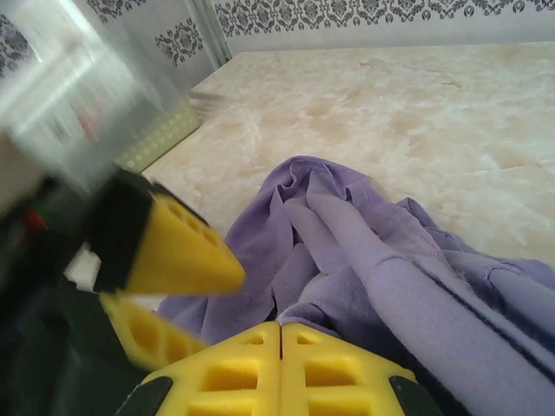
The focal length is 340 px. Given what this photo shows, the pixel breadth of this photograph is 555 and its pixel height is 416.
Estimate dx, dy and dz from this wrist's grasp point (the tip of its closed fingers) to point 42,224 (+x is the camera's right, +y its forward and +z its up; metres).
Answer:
(-0.078, 0.017, 0.031)

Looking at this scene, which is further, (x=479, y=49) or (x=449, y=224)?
(x=479, y=49)

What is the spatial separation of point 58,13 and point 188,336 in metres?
0.10

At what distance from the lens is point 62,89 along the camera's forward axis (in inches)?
3.39

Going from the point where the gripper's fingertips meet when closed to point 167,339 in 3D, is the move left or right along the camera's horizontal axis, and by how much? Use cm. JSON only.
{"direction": "left", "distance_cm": 3.4}

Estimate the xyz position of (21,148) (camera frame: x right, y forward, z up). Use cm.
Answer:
(-7.0, 9.2, 1.7)

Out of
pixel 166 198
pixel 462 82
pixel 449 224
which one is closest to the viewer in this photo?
pixel 166 198

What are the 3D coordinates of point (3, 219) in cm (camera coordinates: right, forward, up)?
(-8.6, 10.6, -0.3)

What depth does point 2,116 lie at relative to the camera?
86 mm

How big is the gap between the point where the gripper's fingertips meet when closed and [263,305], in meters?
0.17

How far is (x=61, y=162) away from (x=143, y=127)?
2.5cm

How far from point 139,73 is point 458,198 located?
0.30 meters

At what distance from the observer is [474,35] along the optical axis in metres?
0.49

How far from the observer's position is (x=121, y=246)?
0.17 m

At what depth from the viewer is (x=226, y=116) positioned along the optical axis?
57.7 cm

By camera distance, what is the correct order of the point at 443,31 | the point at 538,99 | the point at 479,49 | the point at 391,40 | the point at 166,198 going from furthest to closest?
the point at 391,40 → the point at 443,31 → the point at 479,49 → the point at 538,99 → the point at 166,198

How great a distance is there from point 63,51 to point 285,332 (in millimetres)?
88

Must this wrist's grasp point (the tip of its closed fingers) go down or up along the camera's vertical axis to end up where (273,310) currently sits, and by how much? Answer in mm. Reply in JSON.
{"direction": "down", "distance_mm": 39}

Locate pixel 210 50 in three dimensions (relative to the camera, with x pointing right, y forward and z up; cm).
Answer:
(-16.1, 81.3, 38.6)

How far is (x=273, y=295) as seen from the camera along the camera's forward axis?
260 mm

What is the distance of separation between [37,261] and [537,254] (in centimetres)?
30.7

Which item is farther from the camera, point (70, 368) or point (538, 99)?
point (538, 99)

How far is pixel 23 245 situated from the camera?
4.15 inches

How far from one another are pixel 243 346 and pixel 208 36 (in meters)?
0.86

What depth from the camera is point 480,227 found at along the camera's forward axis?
282mm

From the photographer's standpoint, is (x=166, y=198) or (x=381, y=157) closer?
(x=166, y=198)

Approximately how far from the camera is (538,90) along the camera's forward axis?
380mm
